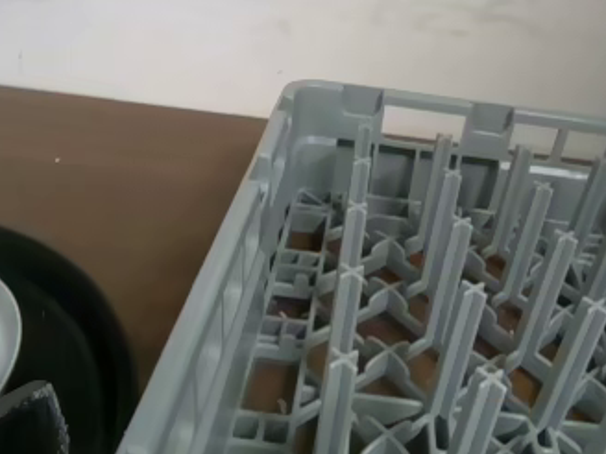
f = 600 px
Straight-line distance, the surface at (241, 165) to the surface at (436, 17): 23.1 cm.
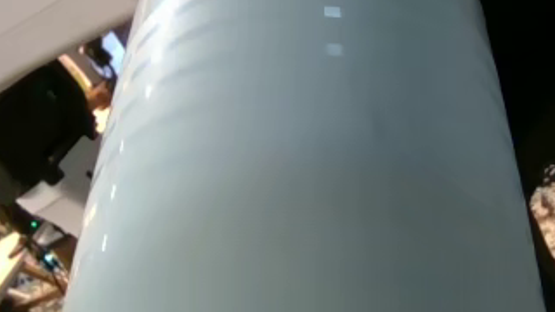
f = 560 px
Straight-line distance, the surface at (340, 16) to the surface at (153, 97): 2.8 cm.
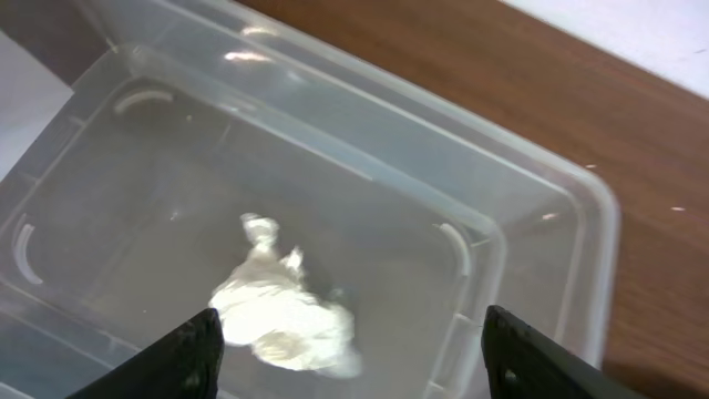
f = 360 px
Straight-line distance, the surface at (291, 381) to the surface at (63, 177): 20.6 cm.
